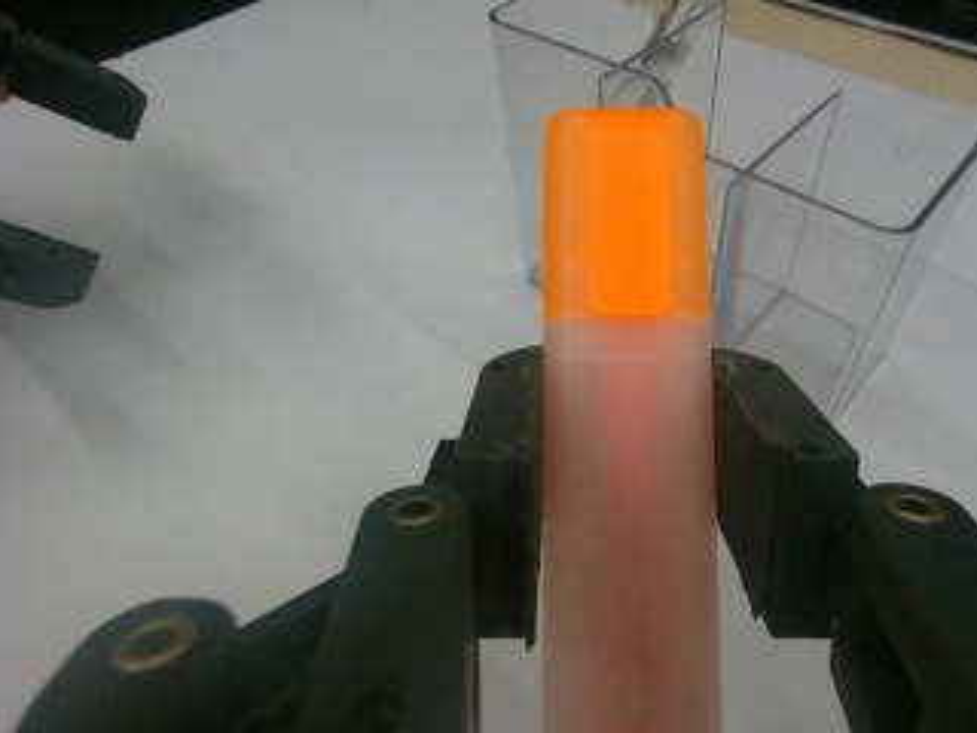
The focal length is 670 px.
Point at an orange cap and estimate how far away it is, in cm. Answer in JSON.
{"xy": [627, 215], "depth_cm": 9.4}
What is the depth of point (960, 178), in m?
0.157
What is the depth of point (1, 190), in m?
0.321
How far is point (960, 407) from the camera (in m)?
0.216
